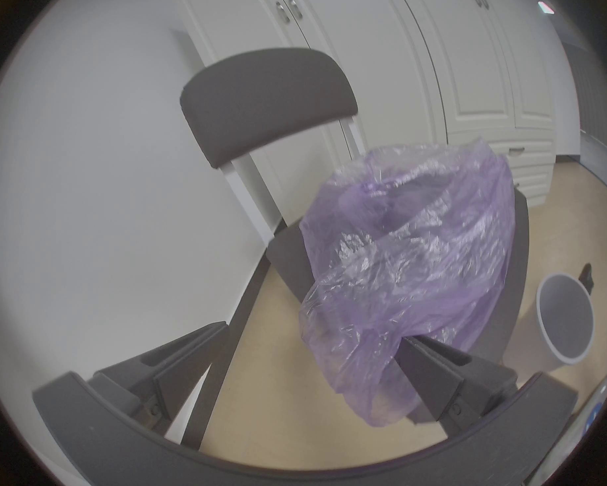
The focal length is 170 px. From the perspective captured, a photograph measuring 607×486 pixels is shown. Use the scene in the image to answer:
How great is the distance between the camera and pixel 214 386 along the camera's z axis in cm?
49.4

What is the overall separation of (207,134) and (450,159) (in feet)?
1.278

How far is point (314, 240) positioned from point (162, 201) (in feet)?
2.089

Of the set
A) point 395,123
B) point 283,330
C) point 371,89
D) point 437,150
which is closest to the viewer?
point 437,150

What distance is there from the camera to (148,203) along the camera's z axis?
17.71 inches

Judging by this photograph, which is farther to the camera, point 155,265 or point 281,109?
point 155,265

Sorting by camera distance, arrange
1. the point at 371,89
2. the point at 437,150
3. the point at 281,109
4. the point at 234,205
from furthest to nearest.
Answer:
the point at 234,205 > the point at 371,89 > the point at 281,109 > the point at 437,150

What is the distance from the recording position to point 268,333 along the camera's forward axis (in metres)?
0.665

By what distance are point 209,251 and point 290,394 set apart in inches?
24.35

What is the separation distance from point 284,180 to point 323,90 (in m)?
0.452

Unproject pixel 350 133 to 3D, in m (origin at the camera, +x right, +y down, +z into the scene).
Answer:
(0.126, -0.291, 0.399)

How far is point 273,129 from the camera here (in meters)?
0.280

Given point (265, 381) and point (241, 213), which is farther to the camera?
point (241, 213)

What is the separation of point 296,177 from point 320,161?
0.126 meters

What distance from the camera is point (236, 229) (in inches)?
33.14

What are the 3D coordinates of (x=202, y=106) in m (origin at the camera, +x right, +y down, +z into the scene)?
(-0.169, -0.228, 0.210)

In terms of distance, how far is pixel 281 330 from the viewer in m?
0.655

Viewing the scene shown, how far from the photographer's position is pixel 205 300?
1.968 feet

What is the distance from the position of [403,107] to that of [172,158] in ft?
2.956

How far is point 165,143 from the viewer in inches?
19.94

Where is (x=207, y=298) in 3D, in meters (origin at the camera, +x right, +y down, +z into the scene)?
(-0.384, 0.222, 0.610)

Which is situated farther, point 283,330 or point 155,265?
point 283,330
